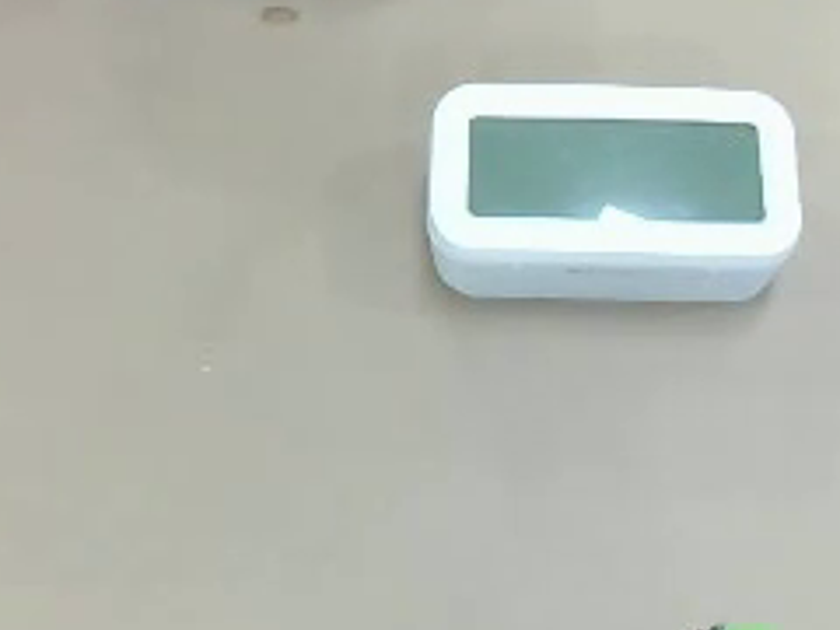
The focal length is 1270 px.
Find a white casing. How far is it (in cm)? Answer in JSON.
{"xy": [617, 260], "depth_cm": 44.0}
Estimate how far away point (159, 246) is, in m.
0.51
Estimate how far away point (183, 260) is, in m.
0.51
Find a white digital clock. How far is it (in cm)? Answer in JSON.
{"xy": [572, 190], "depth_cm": 44.6}
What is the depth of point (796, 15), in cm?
50.9
